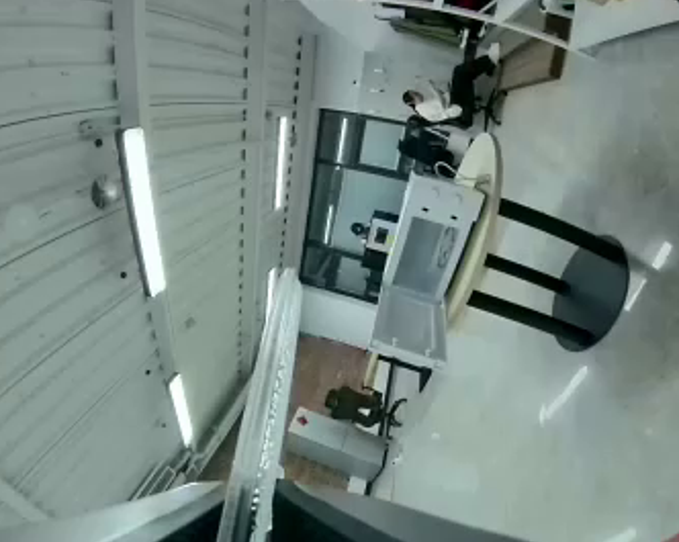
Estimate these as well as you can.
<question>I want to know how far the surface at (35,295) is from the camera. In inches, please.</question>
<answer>roughly 57.1 inches</answer>
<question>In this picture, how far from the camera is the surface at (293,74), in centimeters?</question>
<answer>roughly 497.9 centimeters</answer>
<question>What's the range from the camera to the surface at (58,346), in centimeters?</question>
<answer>roughly 167.2 centimeters</answer>
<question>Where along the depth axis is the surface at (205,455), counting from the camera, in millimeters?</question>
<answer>roughly 4013 millimeters</answer>
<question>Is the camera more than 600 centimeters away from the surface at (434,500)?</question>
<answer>no</answer>
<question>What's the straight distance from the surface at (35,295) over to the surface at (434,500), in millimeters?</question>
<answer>roughly 3679 millimeters</answer>
